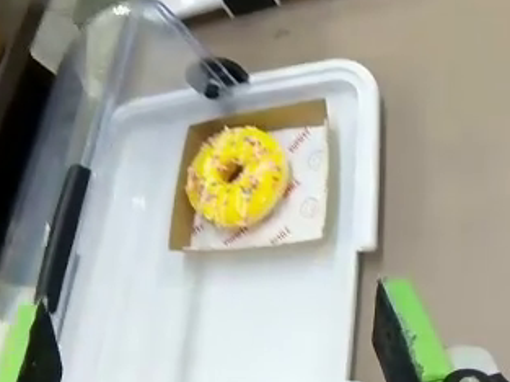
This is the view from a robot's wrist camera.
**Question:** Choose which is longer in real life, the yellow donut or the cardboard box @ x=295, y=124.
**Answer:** The cardboard box

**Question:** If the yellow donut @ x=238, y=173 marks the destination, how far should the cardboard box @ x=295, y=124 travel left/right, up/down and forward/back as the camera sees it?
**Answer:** Left 51 mm; down 44 mm; forward 8 mm

